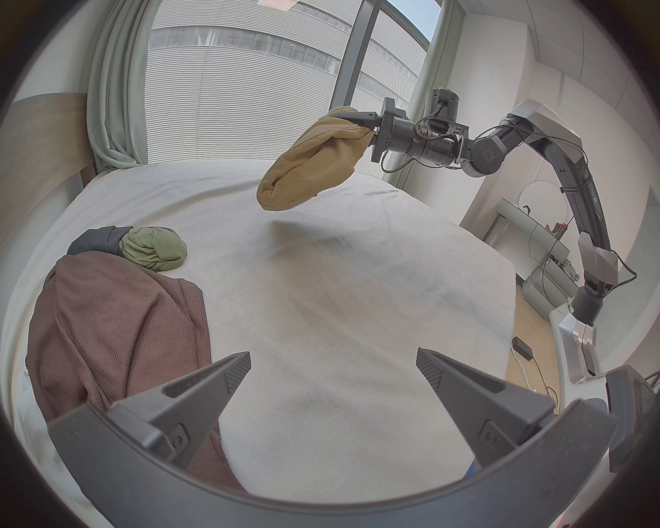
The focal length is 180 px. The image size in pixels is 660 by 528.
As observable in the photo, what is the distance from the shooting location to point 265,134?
3.356 feet

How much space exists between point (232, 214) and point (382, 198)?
0.71m

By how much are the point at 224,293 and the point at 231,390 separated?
0.663 ft

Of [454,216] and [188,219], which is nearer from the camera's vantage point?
[188,219]

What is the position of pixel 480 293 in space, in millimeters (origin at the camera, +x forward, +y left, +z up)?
(415, -430, -82)

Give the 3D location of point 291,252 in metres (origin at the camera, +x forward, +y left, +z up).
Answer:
(0.350, 0.077, 0.024)

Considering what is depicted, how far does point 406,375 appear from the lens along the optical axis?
0.21 m

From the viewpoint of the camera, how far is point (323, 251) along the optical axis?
0.38m

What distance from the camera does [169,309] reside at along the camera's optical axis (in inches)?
6.60

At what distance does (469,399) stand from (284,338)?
20.8 centimetres

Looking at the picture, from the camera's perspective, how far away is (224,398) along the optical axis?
0.06 meters

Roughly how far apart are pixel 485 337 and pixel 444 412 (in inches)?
8.82

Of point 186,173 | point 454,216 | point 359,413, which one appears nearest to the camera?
point 359,413

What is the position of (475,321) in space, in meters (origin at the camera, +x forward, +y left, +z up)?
(0.320, -0.327, -0.129)

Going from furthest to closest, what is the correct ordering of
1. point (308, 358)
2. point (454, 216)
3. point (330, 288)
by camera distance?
point (454, 216) → point (330, 288) → point (308, 358)

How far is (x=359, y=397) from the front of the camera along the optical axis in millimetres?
176

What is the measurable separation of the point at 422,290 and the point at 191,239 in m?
0.49

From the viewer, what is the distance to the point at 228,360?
0.249ft

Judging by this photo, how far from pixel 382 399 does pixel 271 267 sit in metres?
0.26

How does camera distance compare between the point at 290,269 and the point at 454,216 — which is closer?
the point at 290,269

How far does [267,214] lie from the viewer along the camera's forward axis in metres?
0.44

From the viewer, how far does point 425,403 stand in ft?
0.58

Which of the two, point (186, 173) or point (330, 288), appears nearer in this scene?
point (330, 288)
